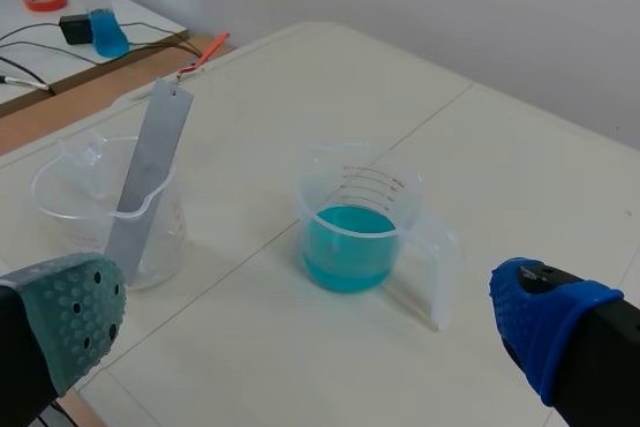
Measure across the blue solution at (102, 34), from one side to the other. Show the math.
True size ≈ 6.2 cm
Opposite edges: (92, 40), (119, 27)
Size in the image = sqrt((119 - 92)^2 + (40 - 27)^2) = 30 px
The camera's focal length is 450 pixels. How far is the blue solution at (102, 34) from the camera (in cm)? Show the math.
Distance from the camera = focal length * true size / size in the image = 450 * 6.2 / 30 = 93.0 cm
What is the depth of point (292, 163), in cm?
45.6
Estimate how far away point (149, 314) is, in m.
0.338
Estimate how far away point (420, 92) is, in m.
0.547
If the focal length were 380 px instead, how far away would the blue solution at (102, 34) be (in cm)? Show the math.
Distance from the camera = focal length * true size / size in the image = 380 * 6.2 / 30 = 78.5 cm
